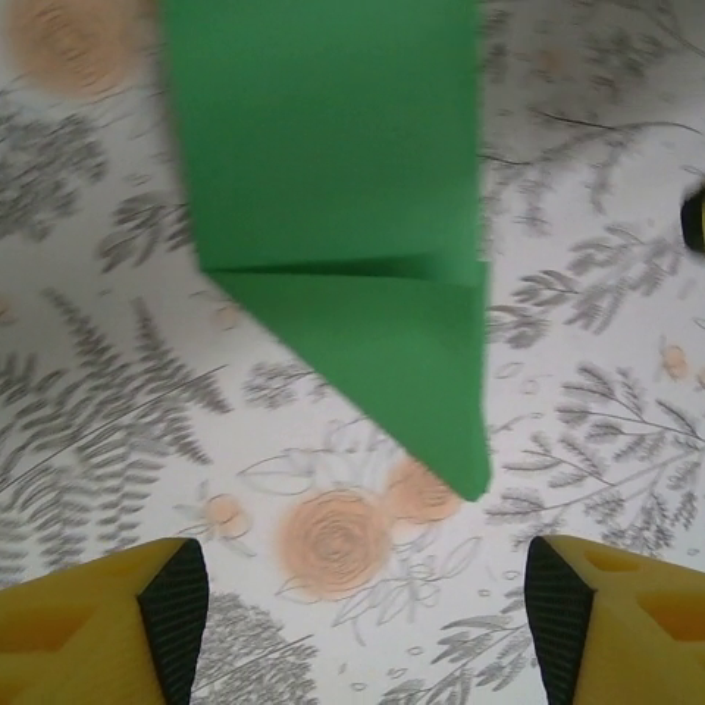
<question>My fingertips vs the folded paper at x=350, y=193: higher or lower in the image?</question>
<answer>lower</answer>
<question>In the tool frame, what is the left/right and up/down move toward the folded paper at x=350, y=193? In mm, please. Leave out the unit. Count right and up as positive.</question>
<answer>(-4, 38)</answer>
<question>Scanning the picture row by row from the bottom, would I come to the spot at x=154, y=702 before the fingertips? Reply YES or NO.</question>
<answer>YES</answer>
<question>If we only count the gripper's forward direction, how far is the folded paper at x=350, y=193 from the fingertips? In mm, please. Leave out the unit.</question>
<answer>117</answer>
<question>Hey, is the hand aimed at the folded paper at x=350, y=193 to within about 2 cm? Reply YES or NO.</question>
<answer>NO</answer>
